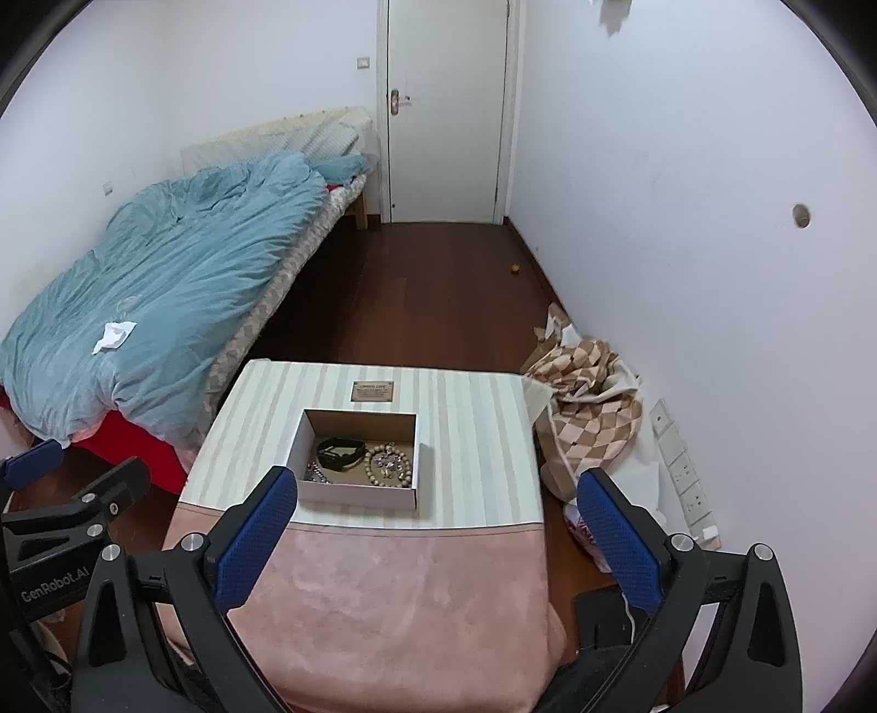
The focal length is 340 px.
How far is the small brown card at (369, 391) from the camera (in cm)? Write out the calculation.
Physical size ≈ 7.6 cm
Opposite edges: (352, 391), (393, 391)
Apparent size = 393 - 352 = 41 px
Depth = focal length × physical size / apparent size = 340 × 7.6 / 41 = 63.0 cm
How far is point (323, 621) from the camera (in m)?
0.323
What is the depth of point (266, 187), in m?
1.253
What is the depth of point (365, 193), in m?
2.200
